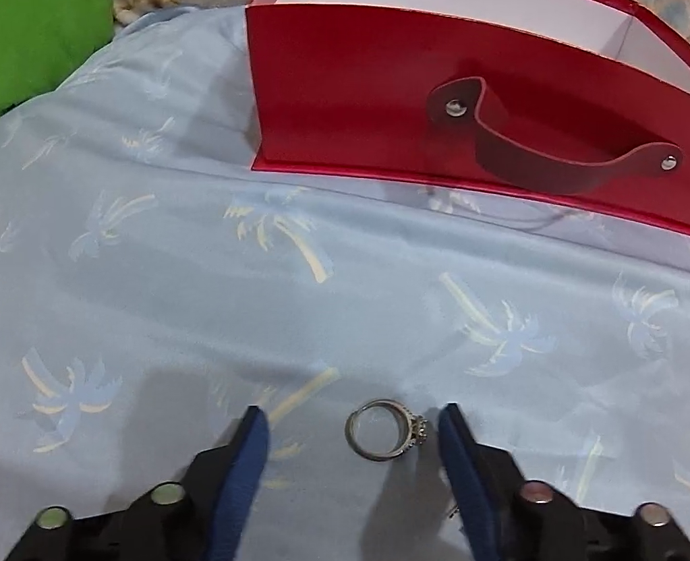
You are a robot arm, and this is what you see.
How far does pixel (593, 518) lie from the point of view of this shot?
About 67 mm from the camera.
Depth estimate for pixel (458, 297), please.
160 mm.
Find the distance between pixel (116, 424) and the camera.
It's roughly 119 mm from the lens.
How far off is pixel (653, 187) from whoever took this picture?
Roughly 191 mm.
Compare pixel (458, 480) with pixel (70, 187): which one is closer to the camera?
I'd say pixel (458, 480).
